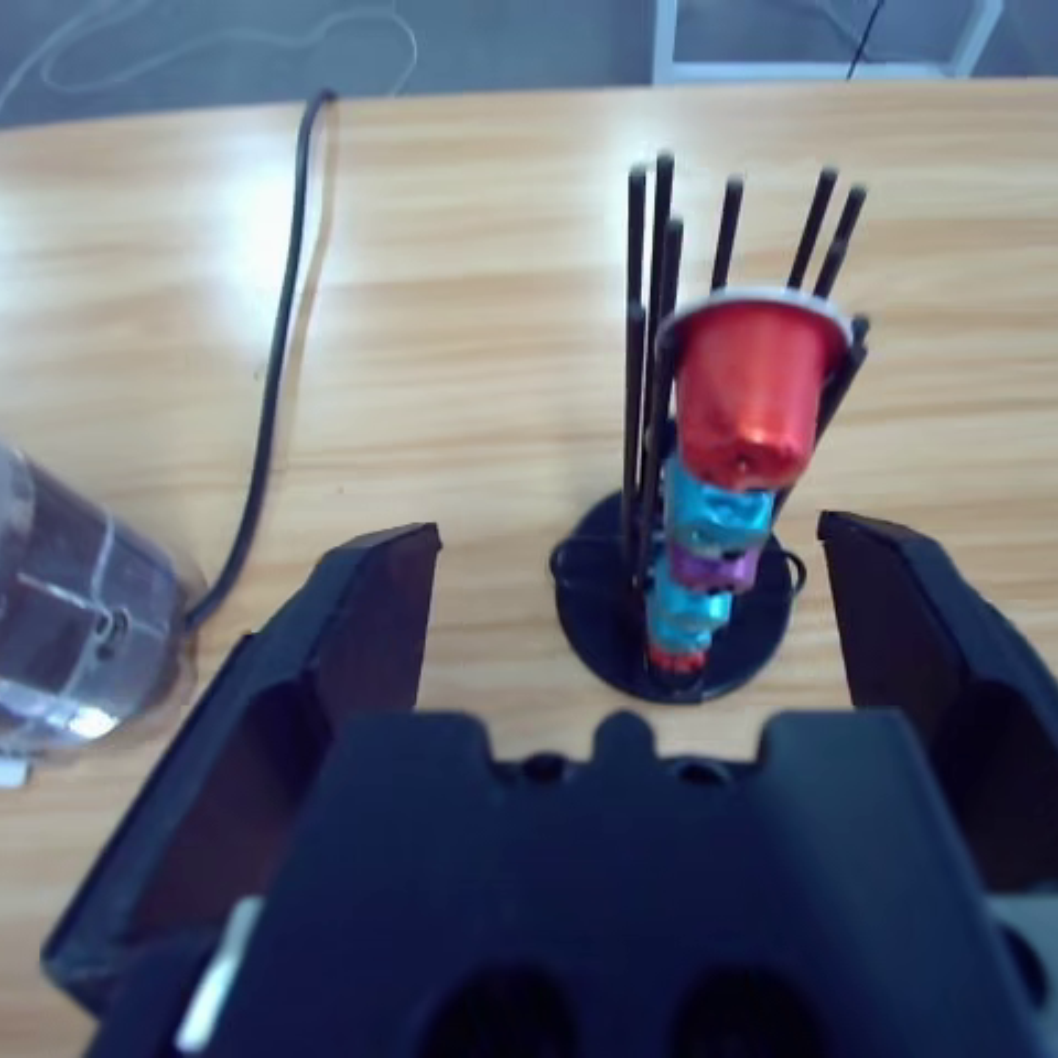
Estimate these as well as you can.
How wide does the red capsule at (759, 358) measure (inches)? Round it. Say it as you would aloud.
Answer:
one inch
Where along the depth axis is the red capsule at (759, 358), counting from the camera (inches)? Round it. Say it as you would aloud.
Answer:
four inches
